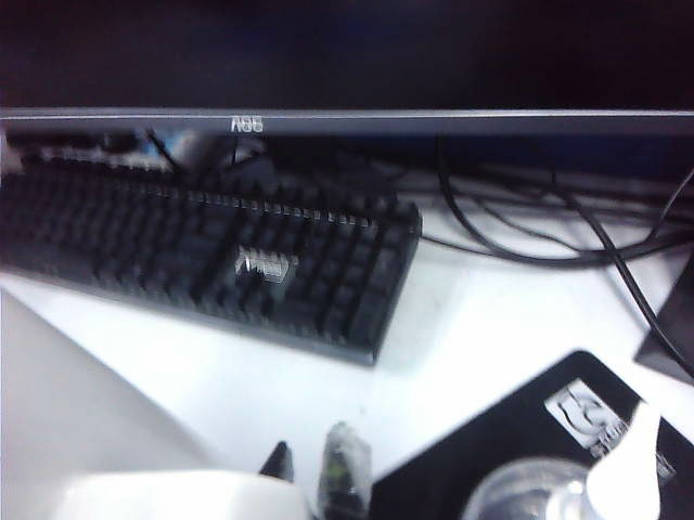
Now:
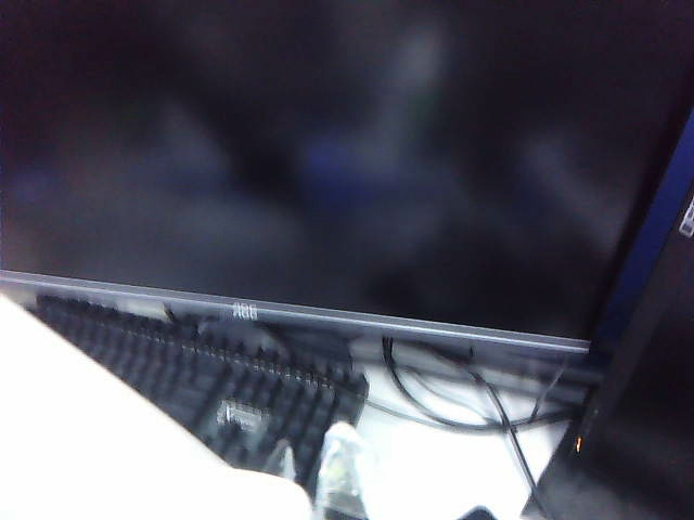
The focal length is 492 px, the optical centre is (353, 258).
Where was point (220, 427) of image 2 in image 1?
[238, 277]
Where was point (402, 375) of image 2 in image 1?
[465, 209]
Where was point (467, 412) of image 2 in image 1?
[554, 245]
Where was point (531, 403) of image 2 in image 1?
[642, 228]
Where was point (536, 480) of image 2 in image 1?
[655, 315]
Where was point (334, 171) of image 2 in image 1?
out of view
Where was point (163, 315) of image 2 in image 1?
[162, 166]
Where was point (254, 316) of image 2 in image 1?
[258, 126]
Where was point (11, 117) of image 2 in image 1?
out of view
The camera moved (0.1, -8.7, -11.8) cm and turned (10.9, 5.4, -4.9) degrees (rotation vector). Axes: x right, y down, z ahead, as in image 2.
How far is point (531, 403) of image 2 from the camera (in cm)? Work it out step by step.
In image 1: (642, 228)
Lens distortion: small
Corrected for the turn = (642, 228) rotated by (-10.9, -5.4, 4.9) degrees = (583, 343)
Parallax in y = 343 - 403 = -60 px
Pixels from centre = 343 - 258 = 85 px
Depth = (focal length * move down - pixels from centre * move ahead) / parallax = (492 * (-8.7) - 85 * (-11.8)) / (-60) = (-4280.4 - (-1003)) / (-60) = -3277.4 / (-60) = 54.6 cm
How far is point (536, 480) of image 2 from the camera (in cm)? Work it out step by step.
In image 1: (655, 315)
Lens distortion: small
Corrected for the turn = (655, 315) rotated by (-10.9, -5.4, 4.9) degrees = (596, 432)
Parallax in x = 596 - 536 = 60 px
Pixels from centre = 596 - 353 = 243 px
Depth = (focal length * move right - pixels from centre * move ahead) / parallax = (492 * 0.1 - 243 * (-11.8)) / 60 = (49.2 - (-2867.4)) / 60 = 2916.6 / 60 = 48.6 cm
